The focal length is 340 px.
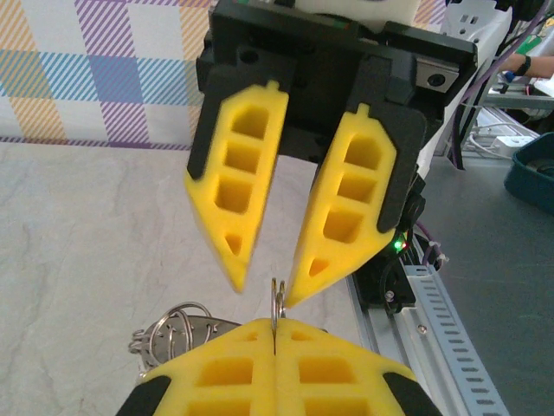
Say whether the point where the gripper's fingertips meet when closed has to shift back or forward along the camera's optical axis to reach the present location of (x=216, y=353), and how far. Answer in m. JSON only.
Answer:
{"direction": "back", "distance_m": 0.021}

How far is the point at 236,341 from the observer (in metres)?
0.077

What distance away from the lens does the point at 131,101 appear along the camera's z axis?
0.675m

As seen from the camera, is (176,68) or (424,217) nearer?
(424,217)

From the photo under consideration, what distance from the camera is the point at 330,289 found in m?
0.434

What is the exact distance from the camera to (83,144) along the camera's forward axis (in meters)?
0.726

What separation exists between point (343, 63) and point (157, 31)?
0.599m

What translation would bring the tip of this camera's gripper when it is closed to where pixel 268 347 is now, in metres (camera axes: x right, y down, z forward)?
(-0.002, -0.005, -0.020)

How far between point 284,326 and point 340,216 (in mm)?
38

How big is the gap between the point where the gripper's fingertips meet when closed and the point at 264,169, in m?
0.048

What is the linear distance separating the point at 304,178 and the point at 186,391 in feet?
1.912

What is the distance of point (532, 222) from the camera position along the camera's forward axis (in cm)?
56.4

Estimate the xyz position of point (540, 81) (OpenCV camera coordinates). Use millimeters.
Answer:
(889, -421, 1115)

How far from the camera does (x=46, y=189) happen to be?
21.91 inches

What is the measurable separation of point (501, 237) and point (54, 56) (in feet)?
2.735

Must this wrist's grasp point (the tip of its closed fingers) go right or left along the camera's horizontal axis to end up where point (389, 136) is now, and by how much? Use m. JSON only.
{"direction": "right", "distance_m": 0.035}

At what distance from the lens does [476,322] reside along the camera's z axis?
1.338ft

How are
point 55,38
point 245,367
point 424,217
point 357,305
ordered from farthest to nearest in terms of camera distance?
1. point 55,38
2. point 424,217
3. point 357,305
4. point 245,367

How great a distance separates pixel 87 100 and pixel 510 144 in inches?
35.76

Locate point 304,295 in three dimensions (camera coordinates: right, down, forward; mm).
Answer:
(10, 26, 101)

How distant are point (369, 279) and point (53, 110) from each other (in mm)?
684

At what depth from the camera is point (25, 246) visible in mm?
456

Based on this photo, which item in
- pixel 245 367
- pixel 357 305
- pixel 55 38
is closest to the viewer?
pixel 245 367

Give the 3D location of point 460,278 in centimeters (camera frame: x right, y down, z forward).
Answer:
(25.8, 9.5, 46.1)

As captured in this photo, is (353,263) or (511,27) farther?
(511,27)

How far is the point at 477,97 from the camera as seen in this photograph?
64.6cm
